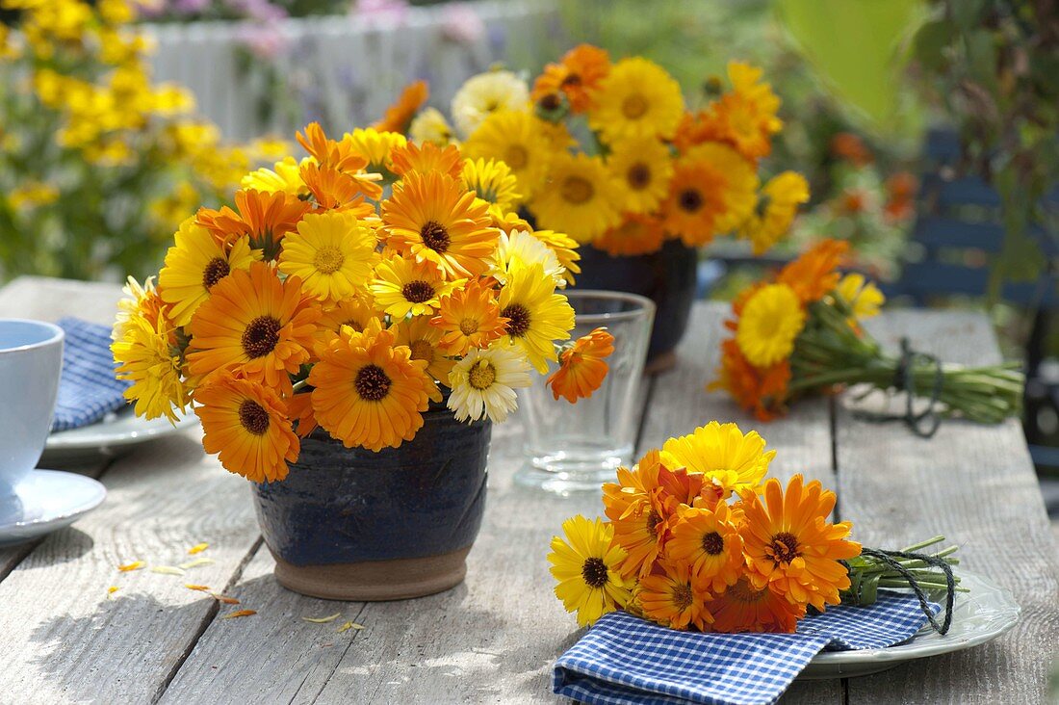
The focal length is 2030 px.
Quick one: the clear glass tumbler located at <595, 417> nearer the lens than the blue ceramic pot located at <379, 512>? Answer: No.
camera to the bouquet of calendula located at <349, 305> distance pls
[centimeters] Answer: Approximately 108.2 centimeters.
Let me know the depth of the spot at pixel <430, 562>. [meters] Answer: Approximately 1.168 meters.
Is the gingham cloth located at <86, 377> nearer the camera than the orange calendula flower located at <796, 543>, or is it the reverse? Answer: The orange calendula flower.
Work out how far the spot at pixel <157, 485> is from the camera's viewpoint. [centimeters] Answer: Approximately 135.9 centimeters.
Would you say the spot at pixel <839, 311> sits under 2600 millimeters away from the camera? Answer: Yes.
